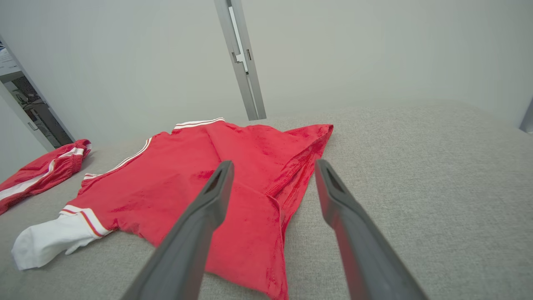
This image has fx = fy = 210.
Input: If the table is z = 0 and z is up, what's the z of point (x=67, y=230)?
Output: It's 2.1 cm up.
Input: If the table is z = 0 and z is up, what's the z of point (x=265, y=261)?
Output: Its height is 3.2 cm.
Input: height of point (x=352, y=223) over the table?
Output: It's 13.5 cm up.
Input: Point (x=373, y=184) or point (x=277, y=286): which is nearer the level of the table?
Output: It's point (x=373, y=184).
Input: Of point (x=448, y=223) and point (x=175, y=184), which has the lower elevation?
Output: Point (x=448, y=223) is lower.
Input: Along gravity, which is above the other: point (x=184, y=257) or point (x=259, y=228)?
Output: Point (x=184, y=257) is higher.
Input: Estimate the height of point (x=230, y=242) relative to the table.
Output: Its height is 3.2 cm.
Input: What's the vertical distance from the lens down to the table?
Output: The camera is at 20.2 cm.
